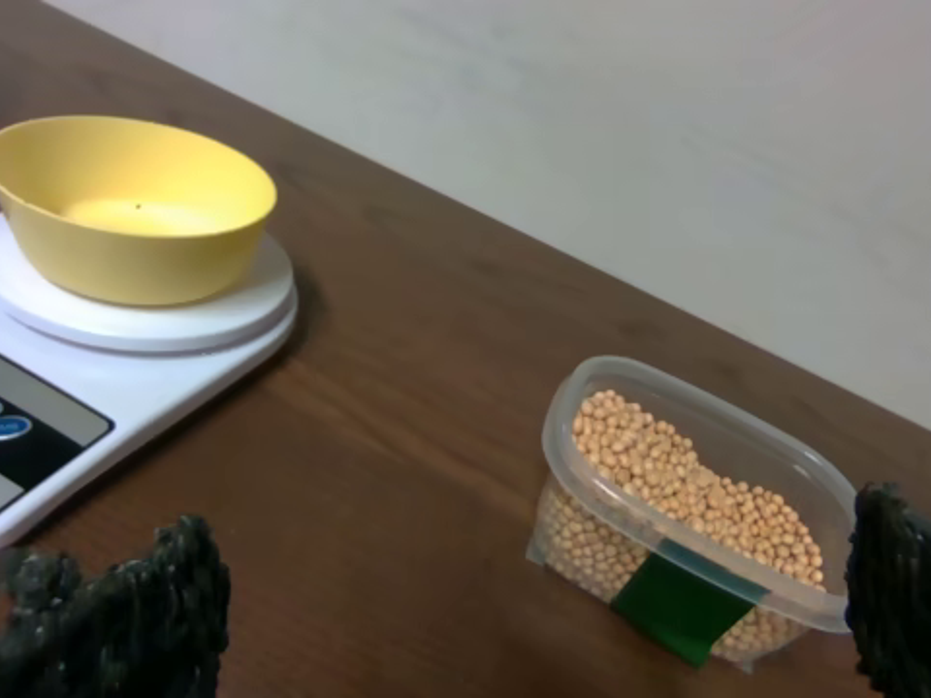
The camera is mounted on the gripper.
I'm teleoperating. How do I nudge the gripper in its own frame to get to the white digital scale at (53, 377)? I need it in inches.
Go 8 in left, 2 in down and 6 in forward.
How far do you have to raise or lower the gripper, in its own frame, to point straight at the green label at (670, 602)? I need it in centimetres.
The up/down offset of the green label at (670, 602) from the tool axis, in the gripper frame, is 14 cm down.
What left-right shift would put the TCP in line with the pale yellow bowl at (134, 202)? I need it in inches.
8 in left, roughly.
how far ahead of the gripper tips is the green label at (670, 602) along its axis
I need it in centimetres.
The green label at (670, 602) is 13 cm ahead.
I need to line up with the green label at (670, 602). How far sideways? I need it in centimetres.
Roughly 6 cm right.
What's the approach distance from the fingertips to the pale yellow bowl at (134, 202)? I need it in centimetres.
27 cm forward.
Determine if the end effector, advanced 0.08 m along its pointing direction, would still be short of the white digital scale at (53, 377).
yes
